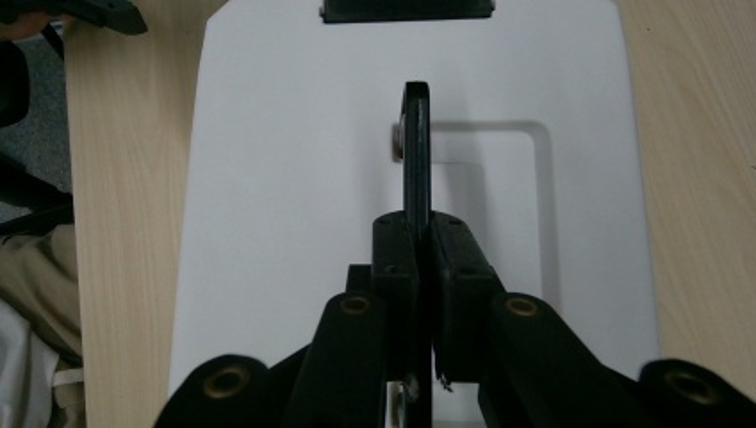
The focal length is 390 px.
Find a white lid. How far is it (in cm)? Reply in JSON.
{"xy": [268, 179], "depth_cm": 14.4}
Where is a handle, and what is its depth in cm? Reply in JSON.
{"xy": [416, 156], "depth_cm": 9.7}
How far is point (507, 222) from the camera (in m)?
0.139
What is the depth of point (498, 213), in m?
0.139
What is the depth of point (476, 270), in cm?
7.6
